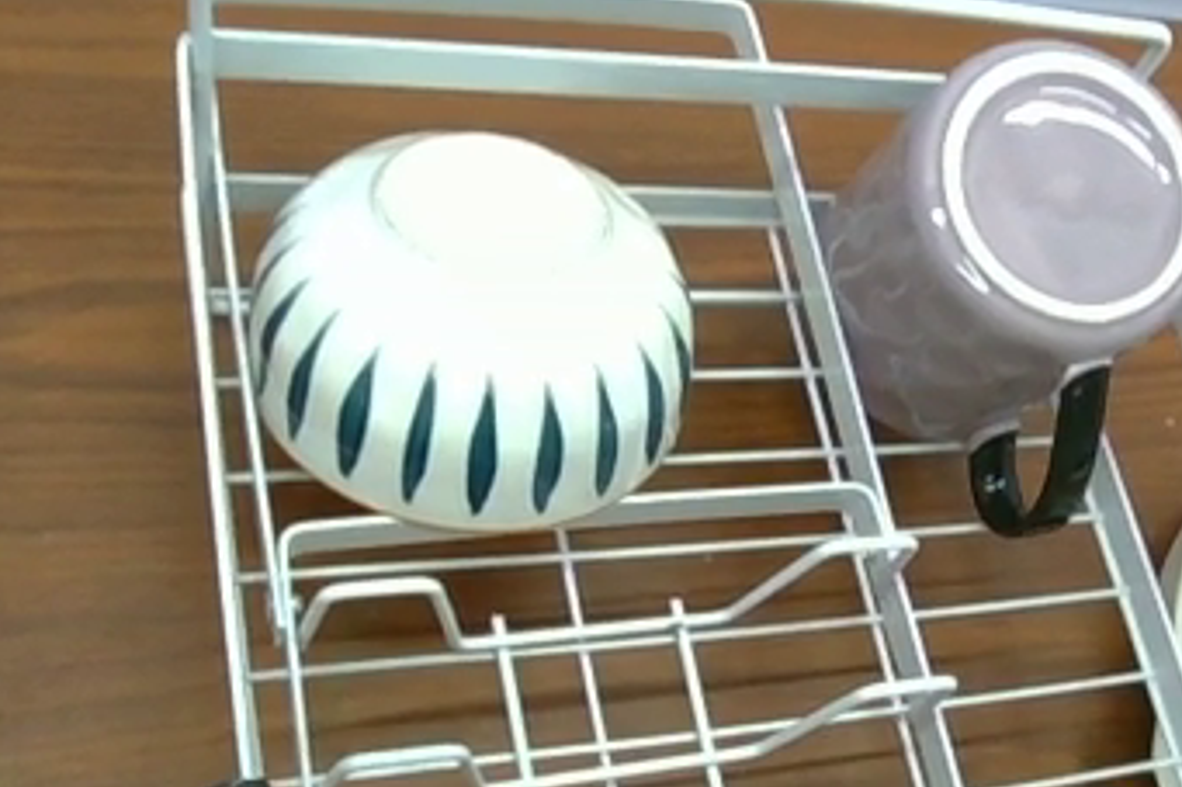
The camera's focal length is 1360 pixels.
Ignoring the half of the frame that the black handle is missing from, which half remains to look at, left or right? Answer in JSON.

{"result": "right"}

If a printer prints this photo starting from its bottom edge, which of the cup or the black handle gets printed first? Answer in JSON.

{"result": "the black handle"}

